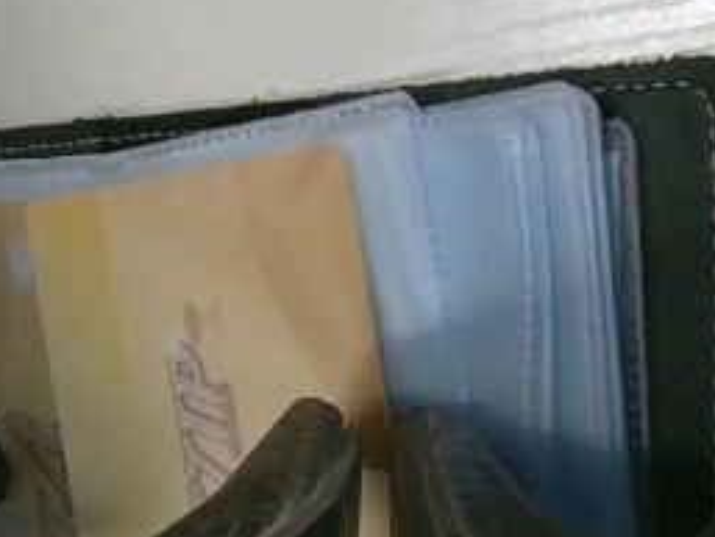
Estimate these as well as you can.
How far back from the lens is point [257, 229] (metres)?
Approx. 0.162 metres

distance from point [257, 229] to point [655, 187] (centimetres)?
Approx. 5.5 centimetres

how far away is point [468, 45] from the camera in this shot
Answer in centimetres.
Approx. 14.9 centimetres

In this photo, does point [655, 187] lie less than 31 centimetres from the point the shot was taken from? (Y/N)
Y

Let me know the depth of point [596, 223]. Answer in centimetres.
Approx. 13.4 centimetres

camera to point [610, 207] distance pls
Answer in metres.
Approx. 0.134 metres

